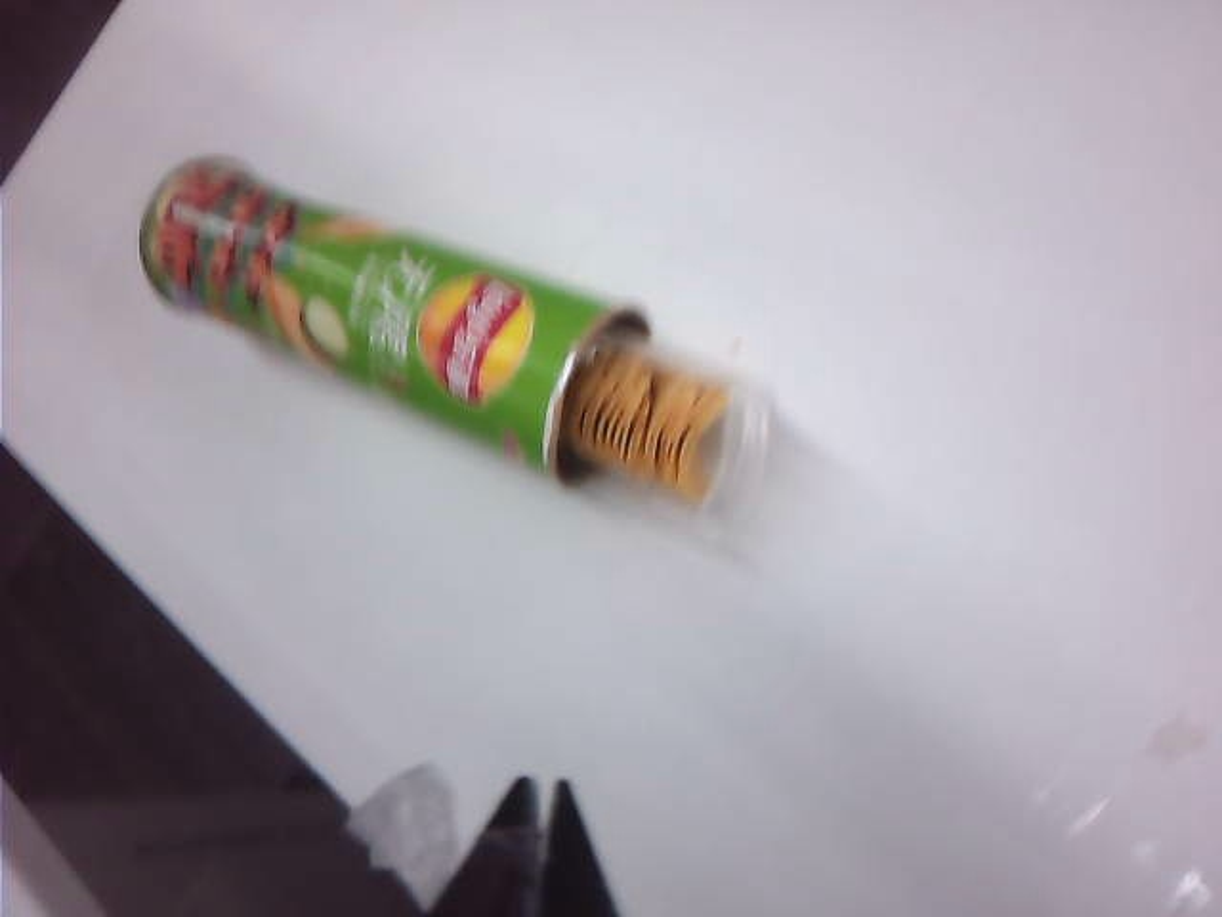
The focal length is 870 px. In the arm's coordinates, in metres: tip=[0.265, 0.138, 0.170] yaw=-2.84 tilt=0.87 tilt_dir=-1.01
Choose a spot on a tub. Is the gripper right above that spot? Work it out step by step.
Tub: at (384, 325)
Spot straight below the gripper: (792, 734)
Offset right in the picture ≈ -0.133 m
Offset up in the picture ≈ 0.139 m
Picture right, in the arm's axes = (cos(yaw), sin(yaw)) = (cos(-2.84), sin(-2.84)) = (-0.955, -0.297)
Picture up, in the arm's axes = (-sin(yaw), cos(yaw)) = (0.297, -0.955)
Move = offset right × picture right + offset up × picture up = -0.133 × (-0.955, -0.297) + 0.139 × (0.297, -0.955) = (0.168, -0.093) m
Target = tip + move = (0.265, 0.138) + (0.168, -0.093) = (0.433, 0.045) m
Length of the move = √(0.168² + (-0.093)²) = 0.192 m
Lined up (within 0.02 m)? 0.192 ≥ 0.02, so no
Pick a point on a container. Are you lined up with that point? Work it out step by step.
Container: at (716, 449)
Spot straight below the gripper: (792, 734)
Offset right in the picture ≈ -0.018 m
Offset up in the picture ≈ 0.094 m
Picture right, in the arm's axes = (cos(yaw), sin(yaw)) = (cos(-2.84), sin(-2.84)) = (-0.955, -0.297)
Picture up, in the arm's axes = (-sin(yaw), cos(yaw)) = (0.297, -0.955)
Move = offset right × picture right + offset up × picture up = -0.018 × (-0.955, -0.297) + 0.094 × (0.297, -0.955) = (0.045, -0.084) m
Target = tip + move = (0.265, 0.138) + (0.045, -0.084) = (0.310, 0.054) m
Length of the move = √(0.045² + (-0.084)²) = 0.095 m
Lined up (within 0.02 m)? 0.095 ≥ 0.02, so no
